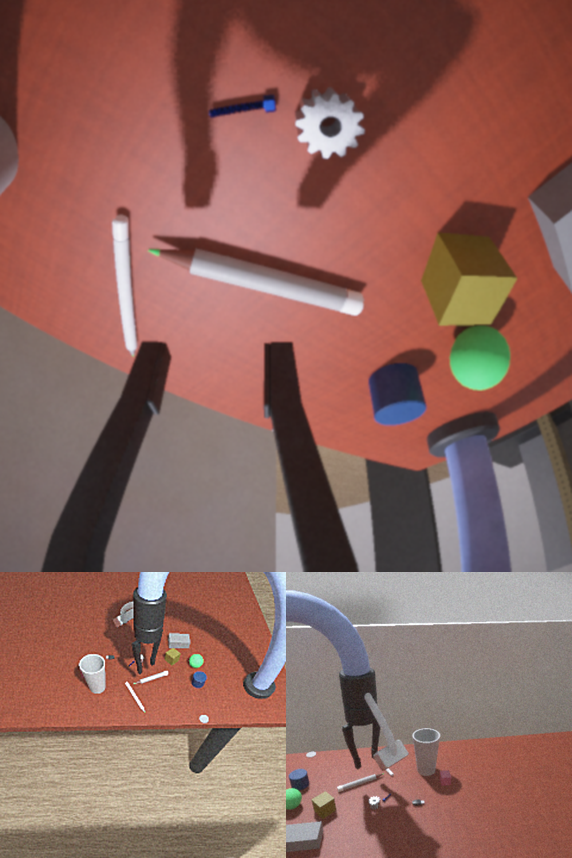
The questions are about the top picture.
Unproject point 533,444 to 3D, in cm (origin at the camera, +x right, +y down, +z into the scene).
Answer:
(117.1, 72.3, 117.5)

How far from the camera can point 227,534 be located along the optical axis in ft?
1.724

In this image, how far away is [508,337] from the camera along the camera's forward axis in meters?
0.219

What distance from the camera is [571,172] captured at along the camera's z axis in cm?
12.3

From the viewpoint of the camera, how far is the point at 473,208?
148mm

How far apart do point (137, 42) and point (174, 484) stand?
0.646 m

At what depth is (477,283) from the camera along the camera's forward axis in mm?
137

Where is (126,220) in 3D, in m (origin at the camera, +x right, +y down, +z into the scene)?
(-0.075, -0.031, 0.146)

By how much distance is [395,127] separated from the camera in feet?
0.404

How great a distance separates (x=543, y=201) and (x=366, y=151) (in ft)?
0.311

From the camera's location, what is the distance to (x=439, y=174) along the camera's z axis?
137 millimetres

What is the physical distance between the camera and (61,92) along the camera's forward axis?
0.104 metres

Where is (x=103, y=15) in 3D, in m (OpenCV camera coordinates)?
(-0.067, -0.103, 0.086)

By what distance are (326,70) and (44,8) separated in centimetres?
11.7

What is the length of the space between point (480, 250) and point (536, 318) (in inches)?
4.53

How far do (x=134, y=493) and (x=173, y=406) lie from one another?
202mm

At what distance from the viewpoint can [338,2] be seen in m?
0.090
